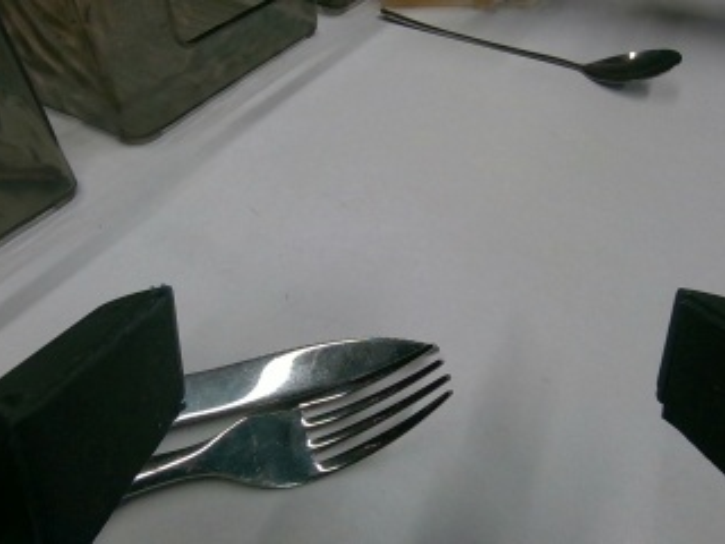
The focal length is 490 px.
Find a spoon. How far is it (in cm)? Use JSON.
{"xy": [637, 64], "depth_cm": 28.1}
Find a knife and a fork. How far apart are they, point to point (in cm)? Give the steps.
Knife: pixel (268, 381), depth ~ 14.7 cm
Fork: pixel (268, 452), depth ~ 13.3 cm
Offset in the image plane ~ 1.6 cm
Depth offset = 14.7 - 13.3 = 1.4 cm
Straight-line distance = sqrt(offset in the image plane**2 + depth offset**2) = sqrt(1.6**2 + 1.4**2) = 2.1 cm
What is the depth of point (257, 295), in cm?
17.1
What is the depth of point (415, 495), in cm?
13.2
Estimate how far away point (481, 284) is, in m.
0.182
